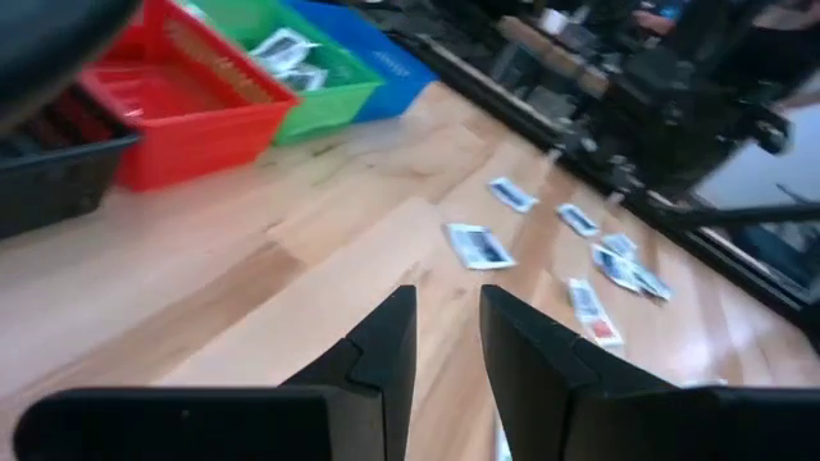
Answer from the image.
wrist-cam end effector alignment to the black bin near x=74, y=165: Left: 15.1 cm; up: 2.4 cm.
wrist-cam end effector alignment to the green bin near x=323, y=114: Left: 8.3 cm; up: 3.2 cm.
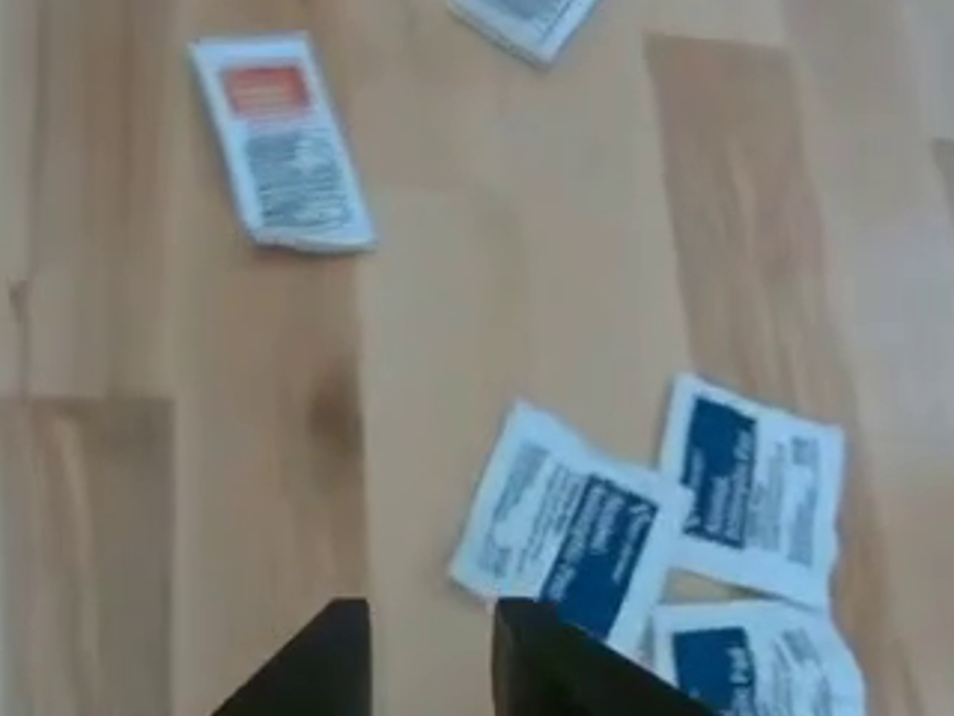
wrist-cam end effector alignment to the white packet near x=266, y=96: Left: 3.1 cm; up: 6.3 cm.
